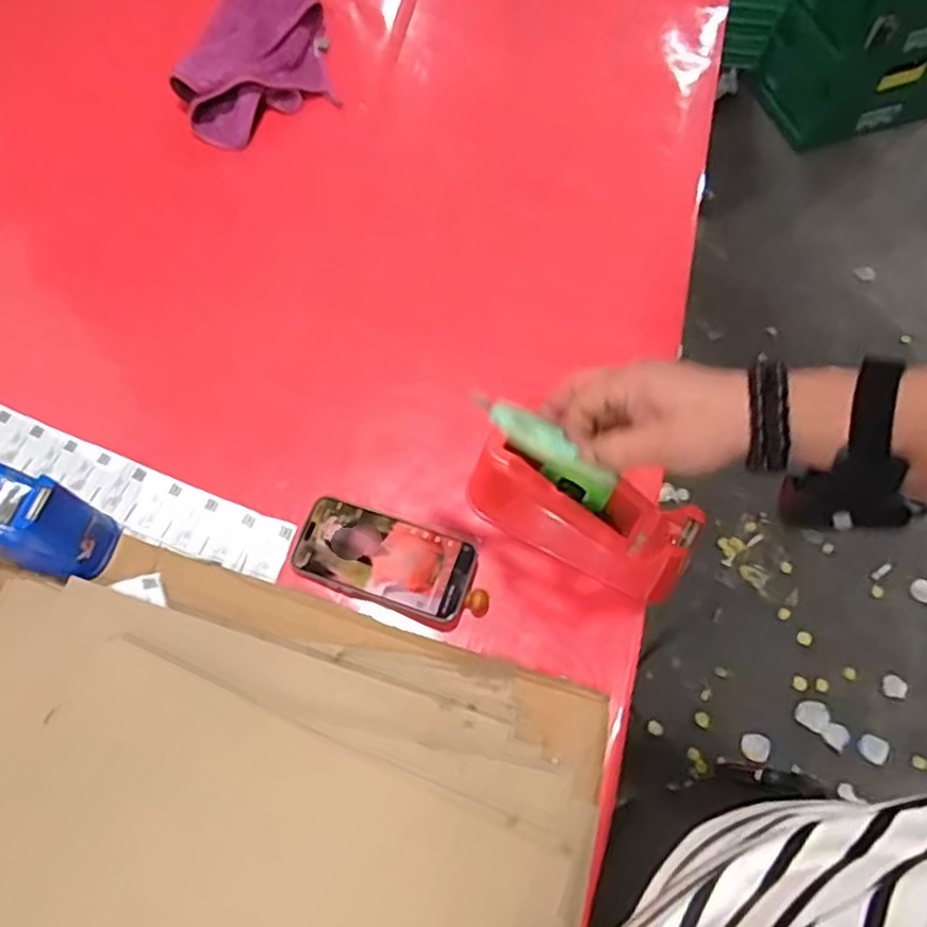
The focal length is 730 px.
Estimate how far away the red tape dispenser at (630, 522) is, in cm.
65.1
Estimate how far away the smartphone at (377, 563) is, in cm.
67.4
